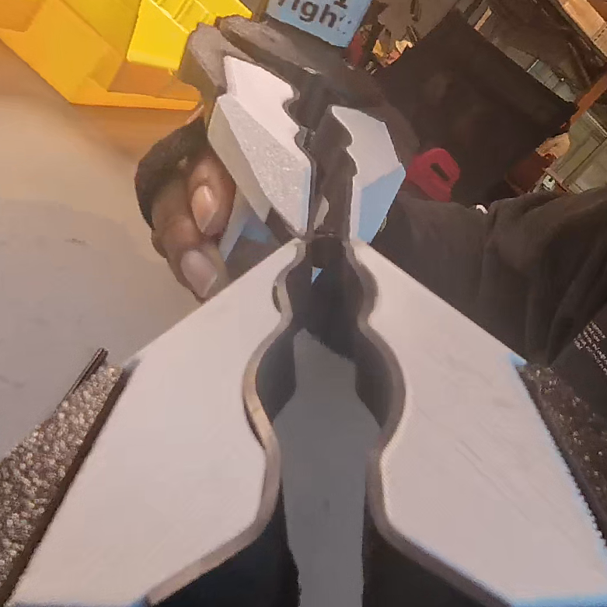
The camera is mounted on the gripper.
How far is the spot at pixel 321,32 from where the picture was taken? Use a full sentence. The spot at pixel 321,32 is at a depth of 10.9 inches.
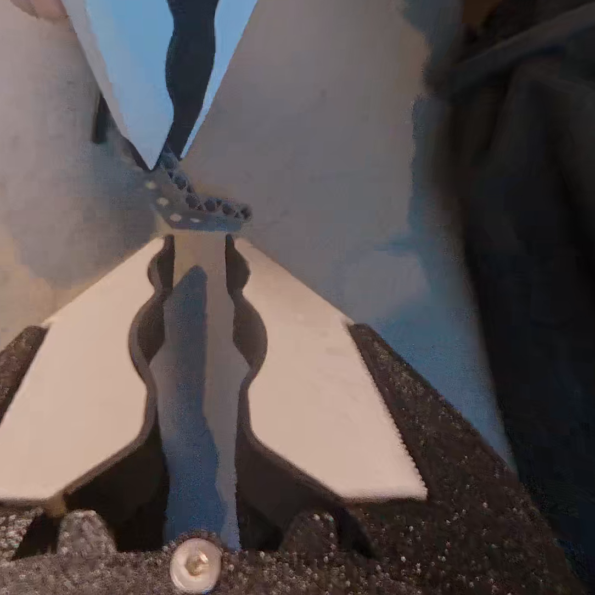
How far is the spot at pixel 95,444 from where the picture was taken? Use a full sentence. The spot at pixel 95,444 is at a depth of 2.6 inches.
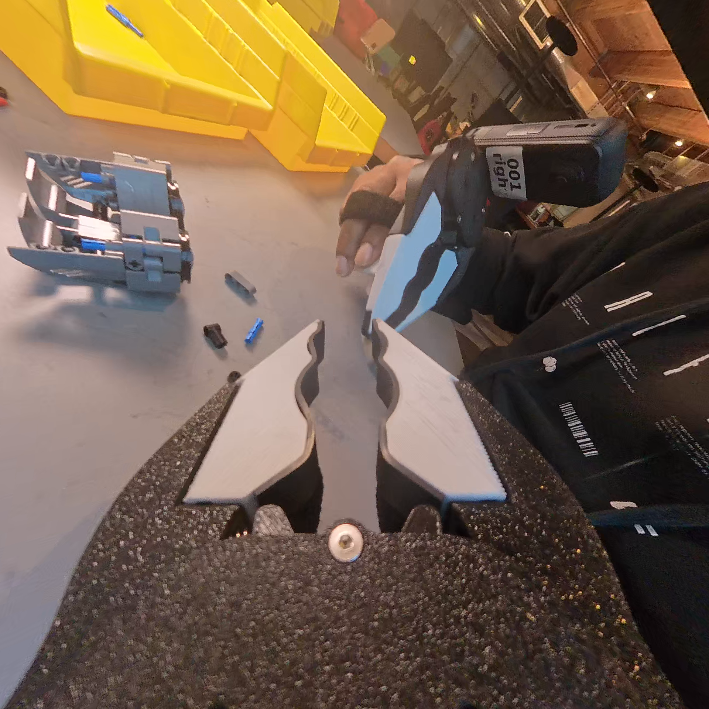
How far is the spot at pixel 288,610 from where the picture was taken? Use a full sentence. The spot at pixel 288,610 is at a depth of 1.7 inches.
